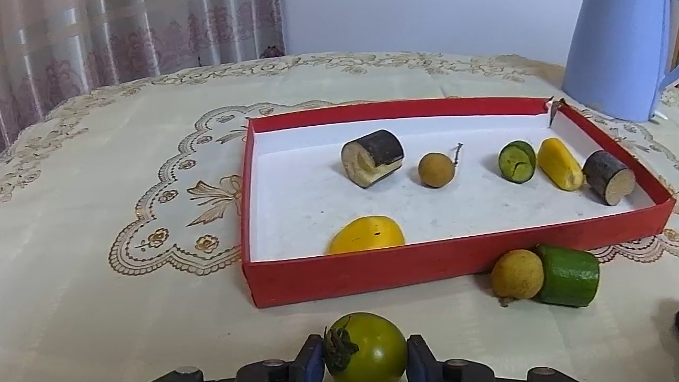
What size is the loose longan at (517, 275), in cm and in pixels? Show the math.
Actual size ≈ 2.8 cm
Edge pixels: (517, 249), (517, 300)
Size in the image = 300 − 249 = 51 px
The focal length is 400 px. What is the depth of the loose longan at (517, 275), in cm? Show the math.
Depth = focal length × actual size ÷ size in the image = 400 × 2.8 ÷ 51 = 22.0 cm
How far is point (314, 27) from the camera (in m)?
1.195
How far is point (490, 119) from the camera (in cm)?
37.1
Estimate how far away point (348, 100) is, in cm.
44.4
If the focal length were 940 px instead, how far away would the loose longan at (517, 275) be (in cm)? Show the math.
Depth = focal length × actual size ÷ size in the image = 940 × 2.8 ÷ 51 = 51.6 cm
